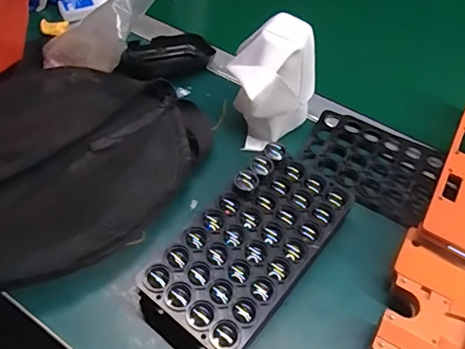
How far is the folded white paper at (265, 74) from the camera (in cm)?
50.6
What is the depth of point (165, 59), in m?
0.574
